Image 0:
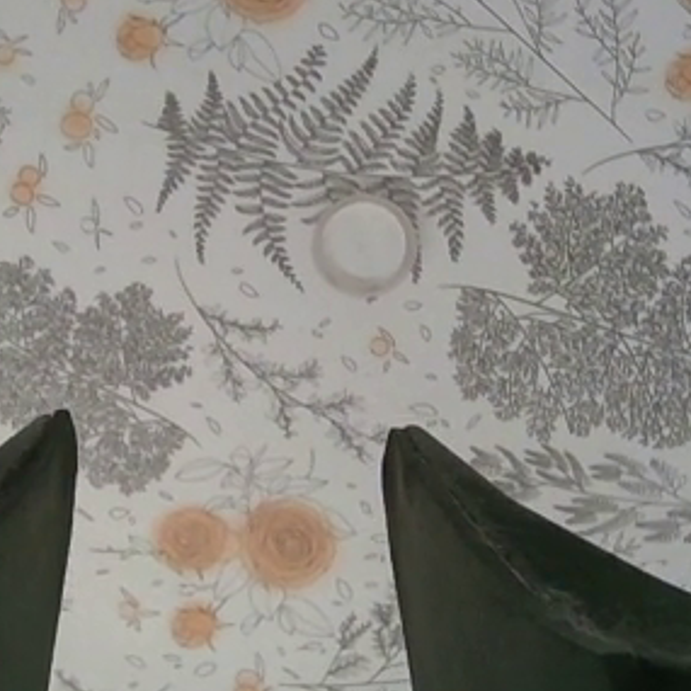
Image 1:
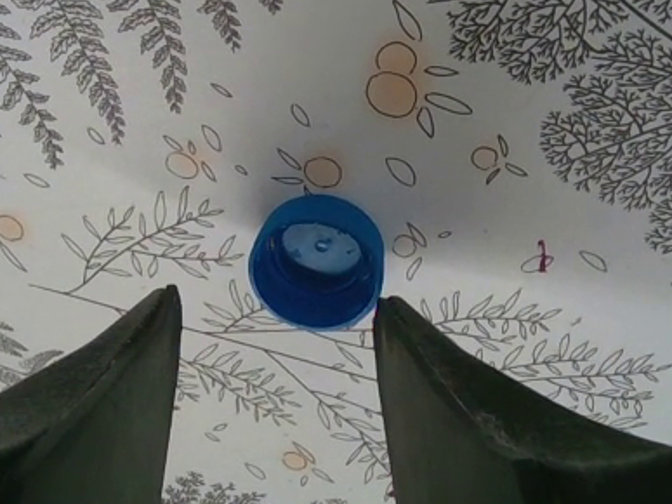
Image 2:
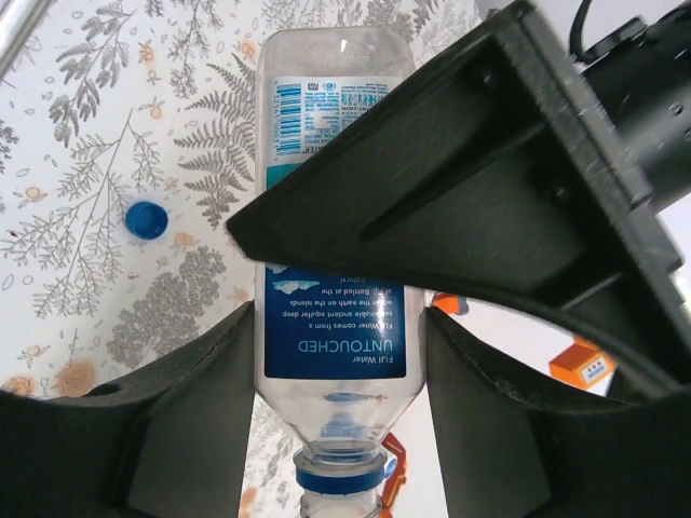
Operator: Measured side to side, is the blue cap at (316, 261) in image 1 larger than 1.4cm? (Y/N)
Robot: Y
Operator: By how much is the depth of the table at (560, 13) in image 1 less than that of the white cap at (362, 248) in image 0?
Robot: 26.1cm
